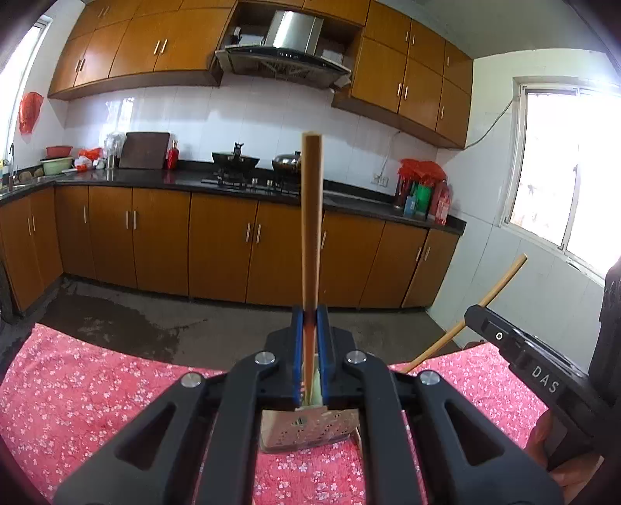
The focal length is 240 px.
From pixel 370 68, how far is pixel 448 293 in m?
1.831

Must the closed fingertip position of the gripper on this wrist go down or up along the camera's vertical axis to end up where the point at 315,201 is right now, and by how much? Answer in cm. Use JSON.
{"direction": "up", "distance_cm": 5.3}

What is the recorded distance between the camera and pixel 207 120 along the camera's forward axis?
1479mm

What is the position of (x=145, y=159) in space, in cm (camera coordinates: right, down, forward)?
(-124.8, -71.4, 139.9)

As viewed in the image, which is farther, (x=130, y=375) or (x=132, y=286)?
(x=132, y=286)

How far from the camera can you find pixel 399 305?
1.798 metres

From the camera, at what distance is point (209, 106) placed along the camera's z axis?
1.437m

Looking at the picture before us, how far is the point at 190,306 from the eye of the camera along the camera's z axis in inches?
54.64

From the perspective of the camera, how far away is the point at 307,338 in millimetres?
118

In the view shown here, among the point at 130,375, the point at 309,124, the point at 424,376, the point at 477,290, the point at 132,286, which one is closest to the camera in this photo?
the point at 424,376

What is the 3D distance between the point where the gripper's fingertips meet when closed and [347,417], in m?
0.181

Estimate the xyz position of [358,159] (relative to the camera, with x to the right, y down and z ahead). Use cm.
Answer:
(41.2, -78.3, 184.7)

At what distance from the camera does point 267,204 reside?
4.181 ft

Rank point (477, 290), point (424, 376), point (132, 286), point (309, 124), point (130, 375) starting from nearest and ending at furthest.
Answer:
point (424, 376)
point (130, 375)
point (132, 286)
point (477, 290)
point (309, 124)

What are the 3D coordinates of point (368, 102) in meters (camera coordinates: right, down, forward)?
(0.399, -1.016, 1.336)

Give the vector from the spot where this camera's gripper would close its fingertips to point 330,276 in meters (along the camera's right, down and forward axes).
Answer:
(0.141, 0.115, 1.411)

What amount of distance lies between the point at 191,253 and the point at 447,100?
2.202 meters

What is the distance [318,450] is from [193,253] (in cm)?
127.7

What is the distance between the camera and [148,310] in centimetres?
121.9

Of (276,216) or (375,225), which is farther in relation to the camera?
(375,225)

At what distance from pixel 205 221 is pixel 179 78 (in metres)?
1.088

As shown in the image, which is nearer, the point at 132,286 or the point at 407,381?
the point at 407,381

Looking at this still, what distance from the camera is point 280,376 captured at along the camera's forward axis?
0.237 feet

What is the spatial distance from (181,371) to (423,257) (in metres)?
1.701

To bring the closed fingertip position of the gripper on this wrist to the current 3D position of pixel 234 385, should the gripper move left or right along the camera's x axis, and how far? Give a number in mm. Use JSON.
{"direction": "left", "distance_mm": 23}

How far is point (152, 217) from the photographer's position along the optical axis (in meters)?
1.143

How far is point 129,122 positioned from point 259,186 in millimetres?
1349
